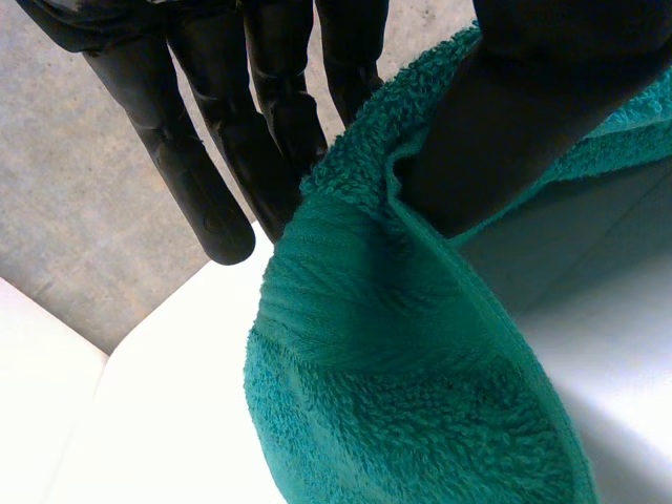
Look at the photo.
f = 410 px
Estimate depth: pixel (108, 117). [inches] approximately 23.2 in
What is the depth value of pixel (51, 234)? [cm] approximately 60.7 cm
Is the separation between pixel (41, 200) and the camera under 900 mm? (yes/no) yes
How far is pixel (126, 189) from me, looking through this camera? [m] approximately 0.623 m
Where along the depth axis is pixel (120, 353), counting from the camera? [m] approximately 0.616 m
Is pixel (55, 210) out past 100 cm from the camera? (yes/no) no
